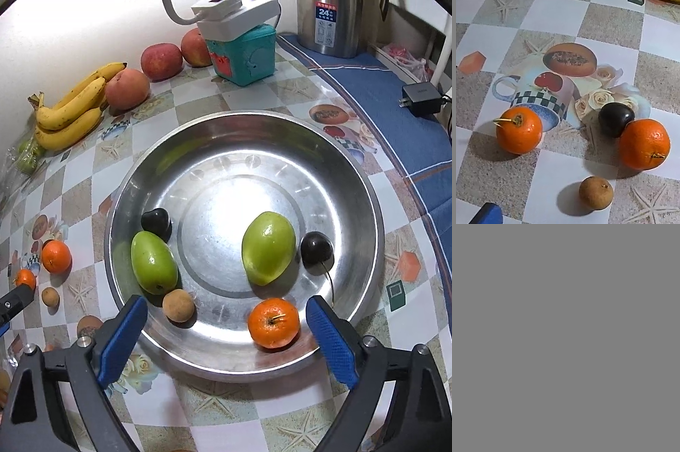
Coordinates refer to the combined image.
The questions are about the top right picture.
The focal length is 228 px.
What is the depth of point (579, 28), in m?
0.227
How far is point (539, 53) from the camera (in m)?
0.214
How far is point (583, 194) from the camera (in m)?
0.160
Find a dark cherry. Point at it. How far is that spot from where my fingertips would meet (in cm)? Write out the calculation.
Where the fingertips would meet: at (594, 197), depth ~ 13.1 cm
Dark cherry: at (615, 120), depth ~ 17.8 cm
Forward = object depth - fingertip depth = 17.8 - 13.1 = 4.7 cm
Right of the fingertips ~ 1.7 cm
Down from the fingertips ~ -4.8 cm
Distance = sqrt(forward**2 + right**2 + down**2) = sqrt(4.7**2 + 1.7**2 + (-4.8)**2) = 6.9 cm
